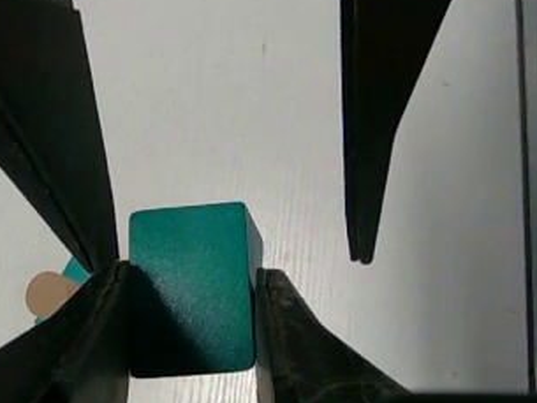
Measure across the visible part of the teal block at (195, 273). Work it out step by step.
Actual size ≈ 3.5 cm
Edges: (195, 206), (195, 373)
Size in pixels = 373 − 206 = 167 px
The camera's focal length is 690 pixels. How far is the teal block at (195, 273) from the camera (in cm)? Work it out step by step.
Distance = focal length × actual size / size in pixels = 690 × 3.5 / 167 = 14.5 cm
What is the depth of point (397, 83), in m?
0.12
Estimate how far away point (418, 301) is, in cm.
38.6
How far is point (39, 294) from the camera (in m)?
0.35
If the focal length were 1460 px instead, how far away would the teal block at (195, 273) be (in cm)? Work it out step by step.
Distance = focal length × actual size / size in pixels = 1460 × 3.5 / 167 = 30.6 cm
